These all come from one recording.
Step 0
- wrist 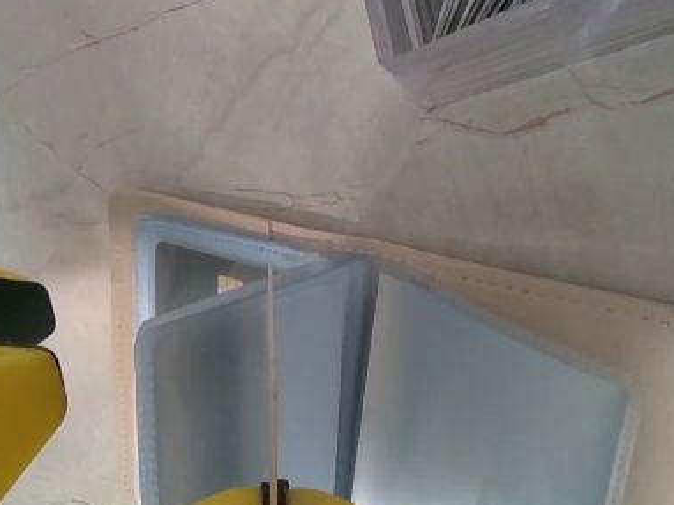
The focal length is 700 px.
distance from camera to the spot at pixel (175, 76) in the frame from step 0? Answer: 180mm
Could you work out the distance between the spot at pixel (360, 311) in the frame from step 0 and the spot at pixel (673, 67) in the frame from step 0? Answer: 77mm
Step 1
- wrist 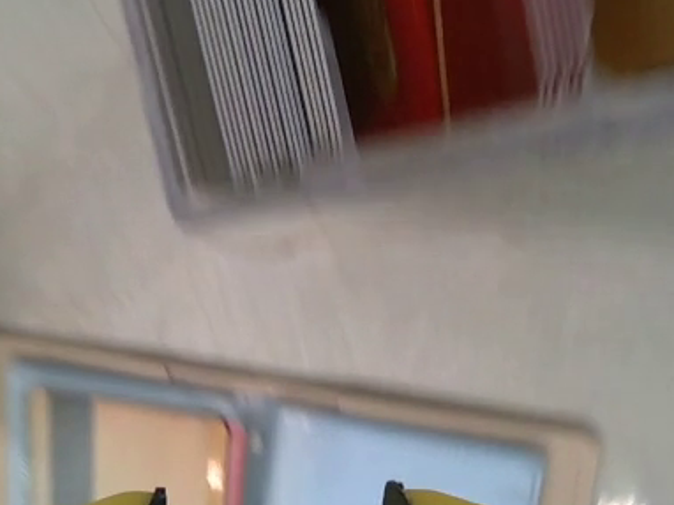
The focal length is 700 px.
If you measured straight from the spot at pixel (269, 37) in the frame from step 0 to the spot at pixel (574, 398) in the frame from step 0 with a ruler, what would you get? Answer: 103mm
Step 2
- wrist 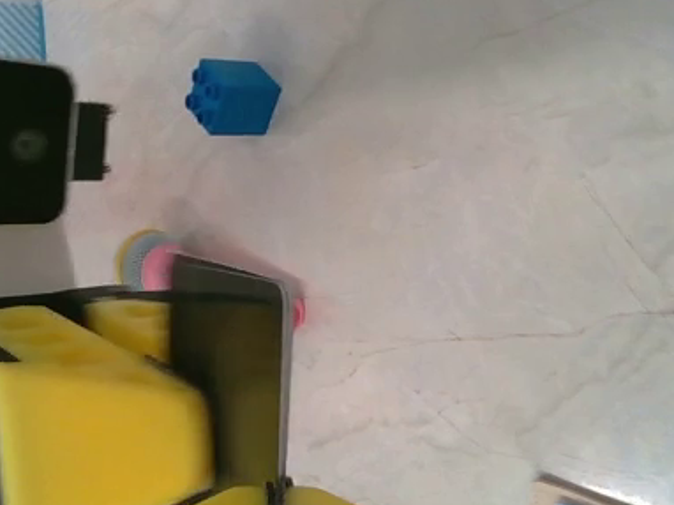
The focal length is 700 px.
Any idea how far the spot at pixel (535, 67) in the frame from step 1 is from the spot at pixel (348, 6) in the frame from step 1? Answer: 35mm
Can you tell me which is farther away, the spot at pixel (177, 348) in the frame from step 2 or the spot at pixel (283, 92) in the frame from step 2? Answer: the spot at pixel (283, 92) in the frame from step 2
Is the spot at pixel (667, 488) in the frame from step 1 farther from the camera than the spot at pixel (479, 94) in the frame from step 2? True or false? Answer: false
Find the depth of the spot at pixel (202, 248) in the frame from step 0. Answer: 187mm
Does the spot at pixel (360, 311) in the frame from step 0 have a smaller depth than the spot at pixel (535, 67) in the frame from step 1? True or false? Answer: false
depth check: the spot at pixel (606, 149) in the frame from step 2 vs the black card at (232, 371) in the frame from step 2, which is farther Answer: the spot at pixel (606, 149) in the frame from step 2
